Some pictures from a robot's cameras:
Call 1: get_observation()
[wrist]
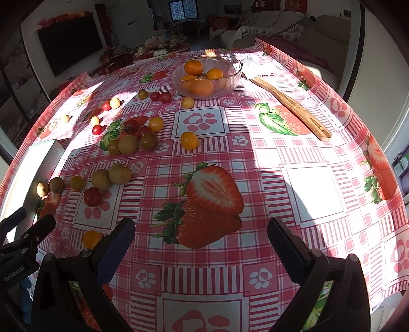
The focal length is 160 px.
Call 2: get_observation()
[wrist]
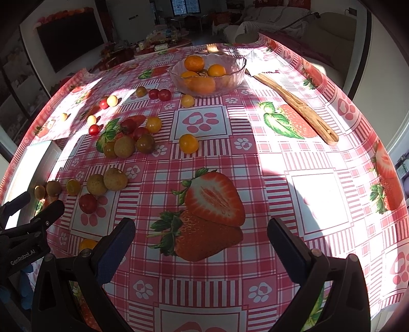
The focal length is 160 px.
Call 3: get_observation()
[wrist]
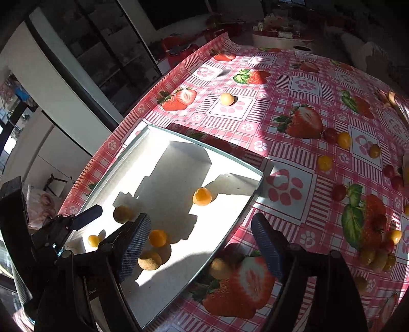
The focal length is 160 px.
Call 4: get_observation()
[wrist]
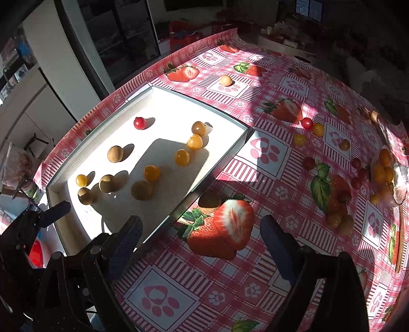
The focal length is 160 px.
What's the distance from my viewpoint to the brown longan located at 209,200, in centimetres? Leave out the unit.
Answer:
18.6
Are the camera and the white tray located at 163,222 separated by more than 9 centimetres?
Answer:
Yes.
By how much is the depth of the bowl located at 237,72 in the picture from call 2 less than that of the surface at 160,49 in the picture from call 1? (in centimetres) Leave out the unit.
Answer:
116.9
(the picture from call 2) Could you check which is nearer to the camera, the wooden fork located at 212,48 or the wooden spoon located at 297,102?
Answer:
wooden spoon
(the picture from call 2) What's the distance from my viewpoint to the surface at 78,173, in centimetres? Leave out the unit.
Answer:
18.2
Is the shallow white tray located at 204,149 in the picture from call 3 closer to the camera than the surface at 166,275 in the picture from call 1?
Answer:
No.
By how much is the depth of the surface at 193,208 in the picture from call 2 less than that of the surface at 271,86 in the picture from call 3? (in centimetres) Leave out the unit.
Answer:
11.9
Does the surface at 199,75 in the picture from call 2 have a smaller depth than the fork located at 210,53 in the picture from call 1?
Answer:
Yes.
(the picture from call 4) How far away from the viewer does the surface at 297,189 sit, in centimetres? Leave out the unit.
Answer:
18.0
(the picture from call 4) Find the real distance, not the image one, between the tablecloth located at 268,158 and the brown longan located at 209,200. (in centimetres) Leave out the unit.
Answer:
10.2
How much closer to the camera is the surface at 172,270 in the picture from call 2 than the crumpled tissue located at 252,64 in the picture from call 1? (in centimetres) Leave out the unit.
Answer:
15.2
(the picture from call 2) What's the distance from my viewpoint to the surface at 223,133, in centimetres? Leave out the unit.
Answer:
18.3
